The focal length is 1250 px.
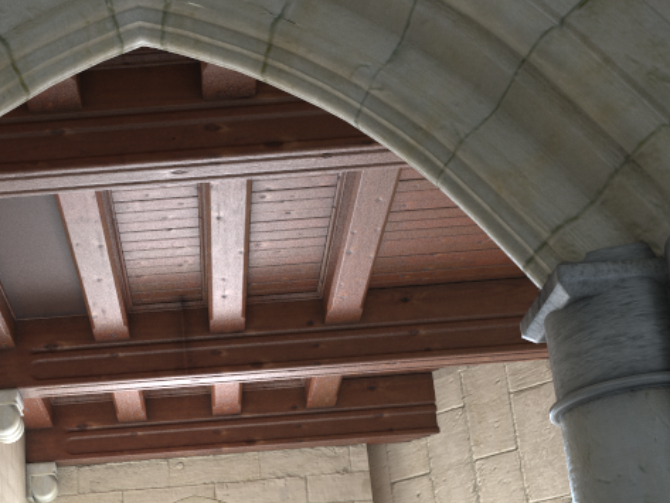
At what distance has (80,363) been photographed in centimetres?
624

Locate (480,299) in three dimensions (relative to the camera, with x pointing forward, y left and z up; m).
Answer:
(6.55, -0.74, -0.25)

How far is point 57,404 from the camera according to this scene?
765 cm

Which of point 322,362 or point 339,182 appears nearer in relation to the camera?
point 339,182

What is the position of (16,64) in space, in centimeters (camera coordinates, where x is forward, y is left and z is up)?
(231, 59, 35)

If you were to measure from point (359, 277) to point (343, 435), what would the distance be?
6.88ft

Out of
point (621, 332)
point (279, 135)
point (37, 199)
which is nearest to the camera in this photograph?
point (621, 332)

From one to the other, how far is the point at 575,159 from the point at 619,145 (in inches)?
3.1

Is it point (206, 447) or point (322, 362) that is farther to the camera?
point (206, 447)

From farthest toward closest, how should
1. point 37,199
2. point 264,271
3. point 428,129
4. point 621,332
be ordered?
point 264,271 → point 37,199 → point 428,129 → point 621,332

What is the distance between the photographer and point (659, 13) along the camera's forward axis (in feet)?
7.29

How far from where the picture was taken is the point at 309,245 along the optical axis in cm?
594

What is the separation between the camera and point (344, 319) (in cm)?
639

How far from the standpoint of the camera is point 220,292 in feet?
19.3

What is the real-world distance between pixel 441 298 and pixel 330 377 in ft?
3.36

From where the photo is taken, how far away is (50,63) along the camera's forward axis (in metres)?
2.35

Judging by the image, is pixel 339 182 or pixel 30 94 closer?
pixel 30 94

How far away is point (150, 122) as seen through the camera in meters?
4.23

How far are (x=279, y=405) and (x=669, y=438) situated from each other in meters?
5.81

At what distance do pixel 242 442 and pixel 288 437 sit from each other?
11.1 inches

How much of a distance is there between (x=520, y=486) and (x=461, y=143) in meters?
5.36

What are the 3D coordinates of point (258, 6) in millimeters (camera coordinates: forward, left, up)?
(2362, 143, 445)

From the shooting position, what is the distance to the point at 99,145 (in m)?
4.20
